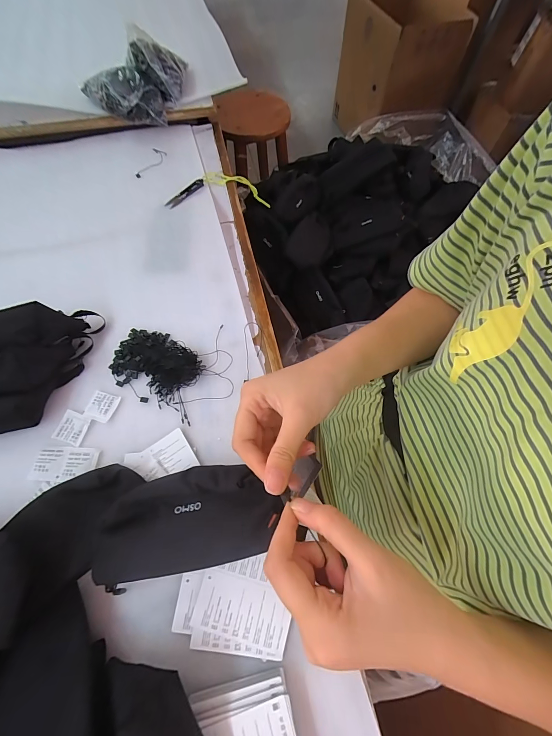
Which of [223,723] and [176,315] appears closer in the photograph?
[223,723]

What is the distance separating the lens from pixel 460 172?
0.886 metres

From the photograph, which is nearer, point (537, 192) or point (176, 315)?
point (537, 192)

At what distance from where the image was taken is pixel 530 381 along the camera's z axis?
0.190 m

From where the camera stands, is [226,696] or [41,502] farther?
[41,502]

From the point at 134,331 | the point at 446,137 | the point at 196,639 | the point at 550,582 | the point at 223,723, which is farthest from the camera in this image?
the point at 446,137

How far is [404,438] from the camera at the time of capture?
29.5 cm

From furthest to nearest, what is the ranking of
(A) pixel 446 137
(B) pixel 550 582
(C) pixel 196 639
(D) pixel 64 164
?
(A) pixel 446 137
(D) pixel 64 164
(C) pixel 196 639
(B) pixel 550 582

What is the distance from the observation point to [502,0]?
4.715ft

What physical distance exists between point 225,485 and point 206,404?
15.6 cm

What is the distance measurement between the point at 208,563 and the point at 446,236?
36.0 centimetres

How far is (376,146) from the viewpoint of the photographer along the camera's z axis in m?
0.762

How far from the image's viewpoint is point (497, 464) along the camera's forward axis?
215 mm

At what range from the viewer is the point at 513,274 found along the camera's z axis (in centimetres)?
20.0

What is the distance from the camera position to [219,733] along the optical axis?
0.850ft

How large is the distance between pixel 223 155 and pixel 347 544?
29.61 inches

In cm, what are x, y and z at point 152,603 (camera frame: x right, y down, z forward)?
(-12.9, 24.7, 32.0)

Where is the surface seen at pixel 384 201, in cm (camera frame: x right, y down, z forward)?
(29.4, -44.8, 82.3)

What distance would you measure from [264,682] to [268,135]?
1.289m

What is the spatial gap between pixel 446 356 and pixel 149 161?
0.694 metres

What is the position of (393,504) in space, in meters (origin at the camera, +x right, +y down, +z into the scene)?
(0.116, 0.136, 0.303)

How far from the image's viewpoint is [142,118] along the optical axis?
63.9cm

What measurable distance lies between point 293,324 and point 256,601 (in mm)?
502
